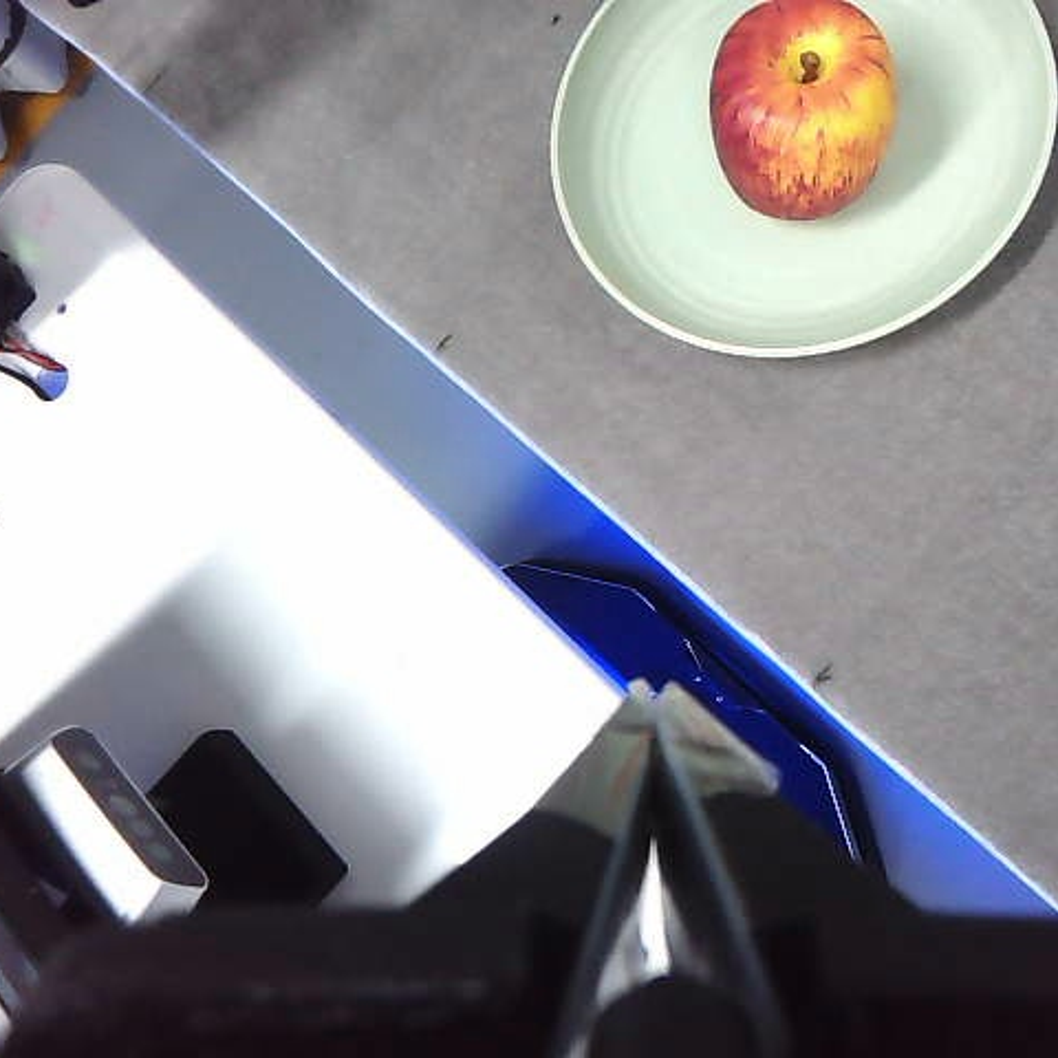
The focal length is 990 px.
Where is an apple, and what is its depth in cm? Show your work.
Location: (805, 102)
Edge pixels: (710, 110), (895, 110)
Span in pixels = 895 - 710 = 185 px
Real span: about 6.8 cm
Distance = focal length * real span / span in pixels = 990 * 6.8 / 185 = 36.4 cm
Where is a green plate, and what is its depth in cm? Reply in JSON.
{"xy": [684, 241], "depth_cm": 42.6}
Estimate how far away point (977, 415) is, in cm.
38.8
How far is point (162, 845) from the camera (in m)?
0.330
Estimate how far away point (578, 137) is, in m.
0.443
